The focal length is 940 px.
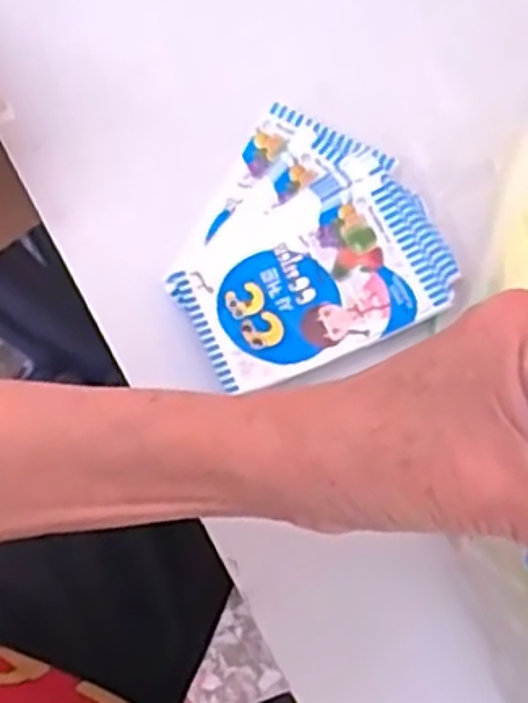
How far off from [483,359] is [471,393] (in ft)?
0.034

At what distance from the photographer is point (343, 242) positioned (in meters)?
0.427

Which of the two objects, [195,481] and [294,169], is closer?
[195,481]

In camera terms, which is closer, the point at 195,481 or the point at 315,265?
the point at 195,481

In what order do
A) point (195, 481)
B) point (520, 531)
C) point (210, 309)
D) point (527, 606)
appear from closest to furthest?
point (520, 531), point (195, 481), point (527, 606), point (210, 309)

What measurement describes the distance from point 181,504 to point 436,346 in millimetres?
93

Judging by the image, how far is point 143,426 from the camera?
0.914ft

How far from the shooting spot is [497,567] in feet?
1.168

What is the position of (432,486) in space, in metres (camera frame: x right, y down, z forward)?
(0.046, 0.036, 0.254)

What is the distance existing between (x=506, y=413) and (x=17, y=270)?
75.6 centimetres

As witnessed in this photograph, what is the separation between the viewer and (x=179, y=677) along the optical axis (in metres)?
0.582

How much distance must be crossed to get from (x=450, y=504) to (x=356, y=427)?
3.3cm

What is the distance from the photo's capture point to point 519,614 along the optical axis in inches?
13.81

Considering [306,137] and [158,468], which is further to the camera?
[306,137]

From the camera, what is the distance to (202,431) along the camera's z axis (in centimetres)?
27.6

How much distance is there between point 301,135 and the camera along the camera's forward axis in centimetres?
44.4

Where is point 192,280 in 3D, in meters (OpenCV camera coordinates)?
(-0.032, -0.032, 0.421)

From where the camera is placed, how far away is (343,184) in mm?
436

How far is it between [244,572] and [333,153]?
19.6 cm

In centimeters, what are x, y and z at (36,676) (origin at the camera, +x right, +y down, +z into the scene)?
(-11.2, 16.0, 46.5)

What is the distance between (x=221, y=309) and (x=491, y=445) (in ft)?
0.618

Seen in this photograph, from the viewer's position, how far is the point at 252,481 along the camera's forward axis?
272 millimetres

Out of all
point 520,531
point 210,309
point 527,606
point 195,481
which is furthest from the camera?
point 210,309
